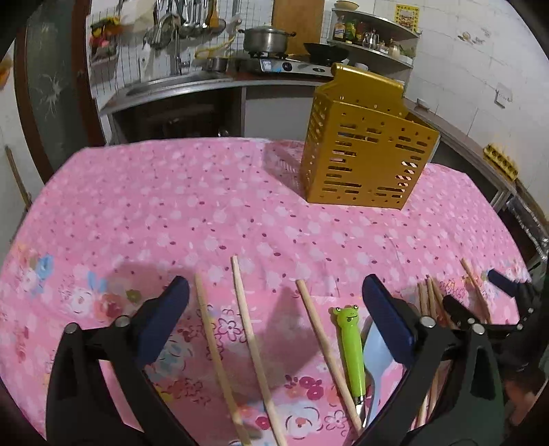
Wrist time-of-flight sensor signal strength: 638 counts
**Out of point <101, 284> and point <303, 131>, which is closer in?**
point <101, 284>

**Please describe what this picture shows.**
The picture shows a kitchen scene in which a table covered with a pink floral cloth holds a yellow perforated container and several utensils, with dark gripper fingers in the foreground and cookware in the background.

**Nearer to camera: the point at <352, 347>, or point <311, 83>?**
point at <352, 347>

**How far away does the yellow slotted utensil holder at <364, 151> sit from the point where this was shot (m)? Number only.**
0.211

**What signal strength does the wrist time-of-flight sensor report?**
The wrist time-of-flight sensor reports a signal strength of 638 counts.

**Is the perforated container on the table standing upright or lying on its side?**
The perforated container is standing upright.

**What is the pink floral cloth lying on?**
A table.

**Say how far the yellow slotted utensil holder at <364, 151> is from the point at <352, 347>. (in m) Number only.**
0.194

